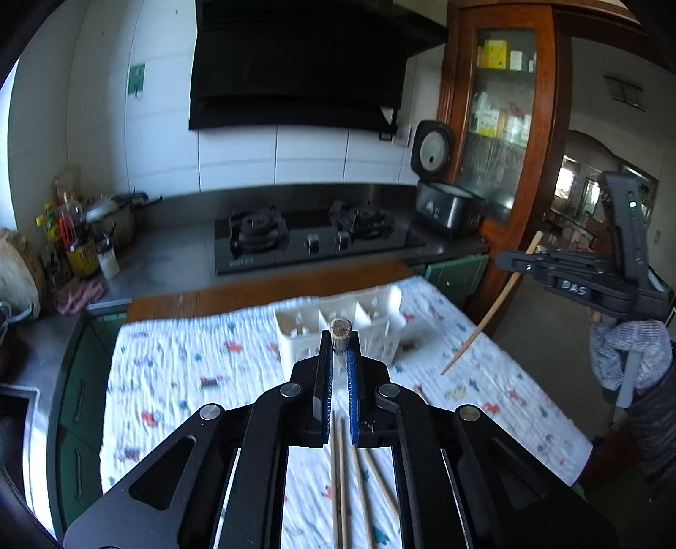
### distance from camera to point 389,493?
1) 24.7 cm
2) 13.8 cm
1

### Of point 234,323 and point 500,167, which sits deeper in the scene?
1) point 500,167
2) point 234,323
1

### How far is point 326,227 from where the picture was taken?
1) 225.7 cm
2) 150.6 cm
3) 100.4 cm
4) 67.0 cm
3

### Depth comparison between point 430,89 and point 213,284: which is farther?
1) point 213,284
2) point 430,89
2

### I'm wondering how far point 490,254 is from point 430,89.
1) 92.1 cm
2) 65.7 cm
1

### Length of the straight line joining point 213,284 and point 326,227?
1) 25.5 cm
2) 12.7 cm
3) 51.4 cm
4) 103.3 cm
3

